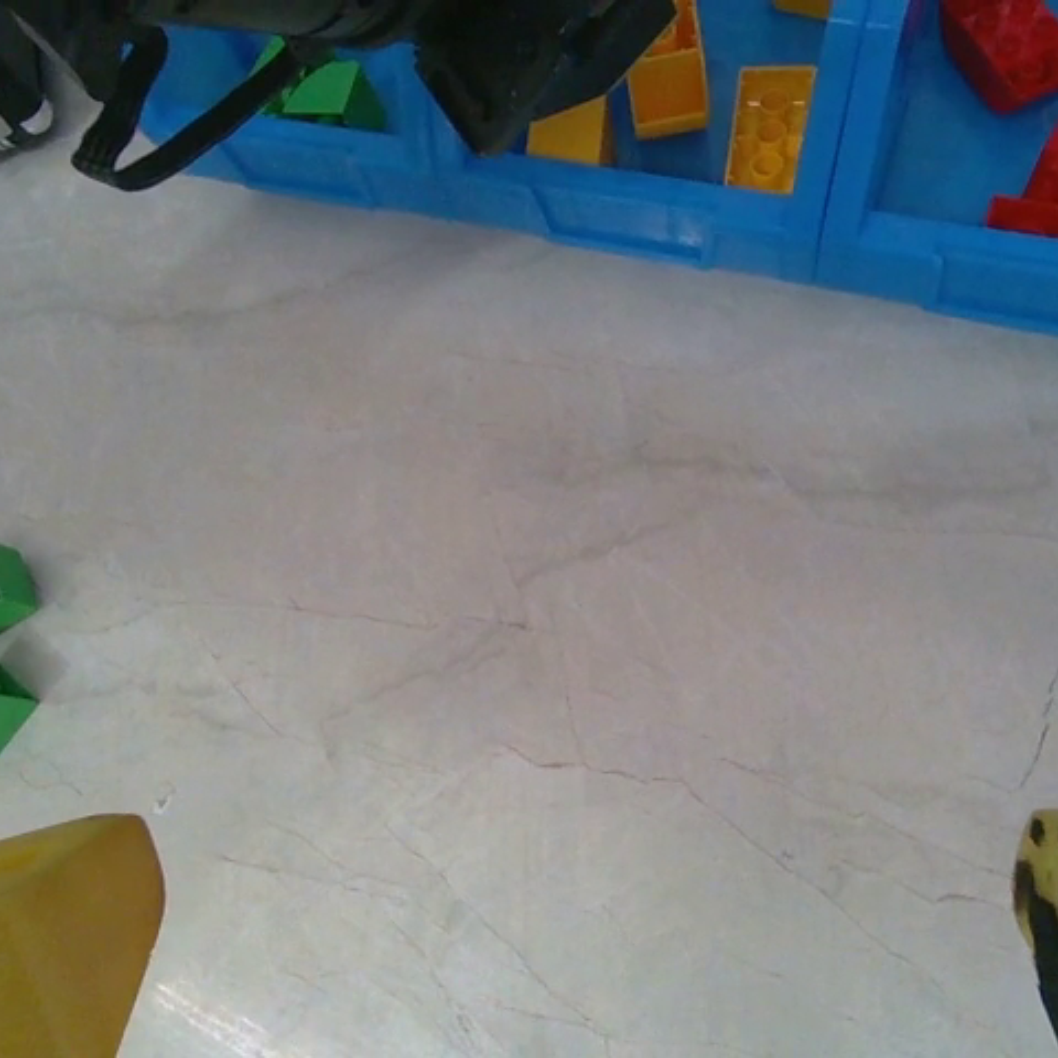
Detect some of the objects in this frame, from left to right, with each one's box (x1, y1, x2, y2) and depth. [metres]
1. blue plastic bin: [143, 0, 866, 282], 0.314 m
2. orange toy brick: [725, 66, 818, 194], 0.366 m

